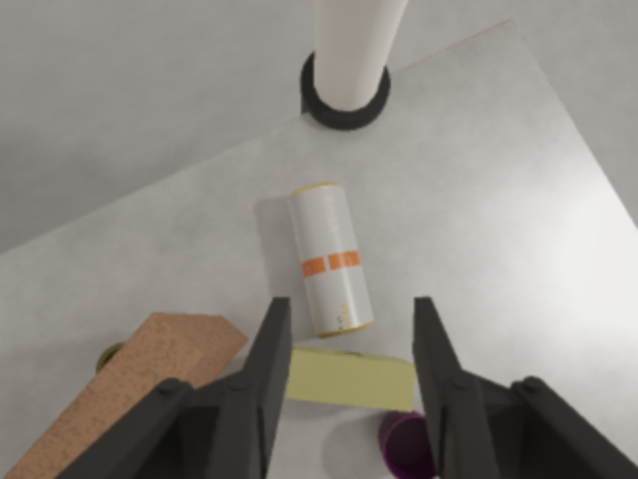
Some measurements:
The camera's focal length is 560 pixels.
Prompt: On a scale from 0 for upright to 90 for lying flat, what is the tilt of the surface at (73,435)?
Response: 90°

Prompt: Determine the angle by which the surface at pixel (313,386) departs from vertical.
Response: 90°

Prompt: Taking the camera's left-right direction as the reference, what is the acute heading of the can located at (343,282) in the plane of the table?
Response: 78°

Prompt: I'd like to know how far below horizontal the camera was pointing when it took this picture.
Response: 82°

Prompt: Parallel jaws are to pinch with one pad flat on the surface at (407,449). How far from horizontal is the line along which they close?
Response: 90°

